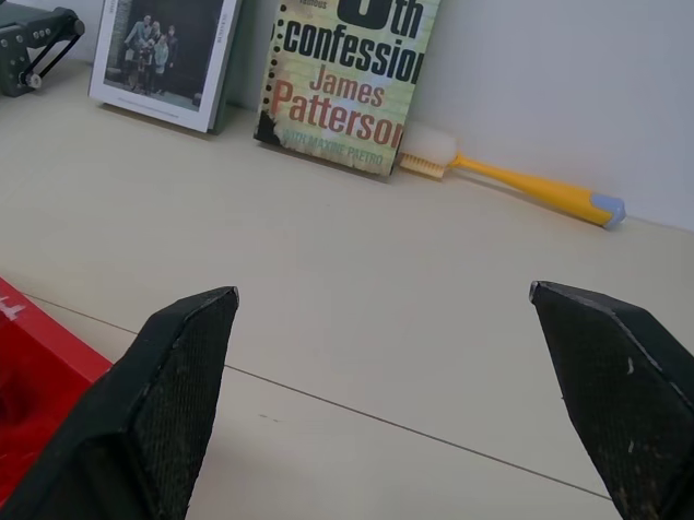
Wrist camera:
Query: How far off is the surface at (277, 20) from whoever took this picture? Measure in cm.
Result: 48.0cm
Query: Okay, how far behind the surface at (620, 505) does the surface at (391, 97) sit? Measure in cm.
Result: 40.9cm
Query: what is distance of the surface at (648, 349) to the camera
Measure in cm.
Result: 6.8cm
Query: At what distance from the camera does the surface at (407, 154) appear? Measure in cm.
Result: 52.8cm
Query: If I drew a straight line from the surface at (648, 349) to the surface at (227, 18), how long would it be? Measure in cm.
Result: 53.6cm
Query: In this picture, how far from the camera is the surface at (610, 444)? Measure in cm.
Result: 7.3cm
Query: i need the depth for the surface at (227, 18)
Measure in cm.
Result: 48.1cm
